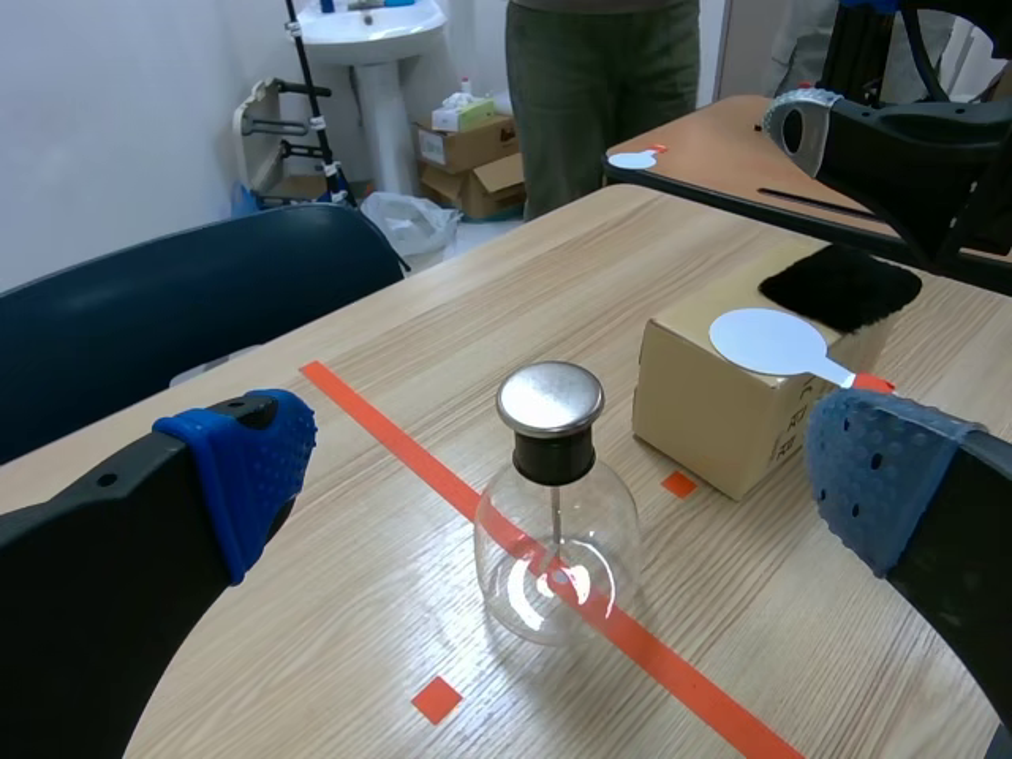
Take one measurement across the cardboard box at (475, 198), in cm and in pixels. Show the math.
Actual span: about 18.0 cm
Endpoints: (471, 170), (478, 218)
Span in pixels = sqrt((478 - 471)^2 + (218 - 170)^2) = 49 px
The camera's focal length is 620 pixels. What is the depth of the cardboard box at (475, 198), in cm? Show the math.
Distance from the camera = focal length * actual span / span in pixels = 620 * 18.0 / 49 = 227.8 cm
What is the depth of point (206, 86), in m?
1.81
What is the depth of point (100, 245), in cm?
120.2
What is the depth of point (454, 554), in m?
0.40
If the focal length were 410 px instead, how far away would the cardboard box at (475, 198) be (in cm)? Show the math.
Distance from the camera = focal length * actual span / span in pixels = 410 * 18.0 / 49 = 150.6 cm
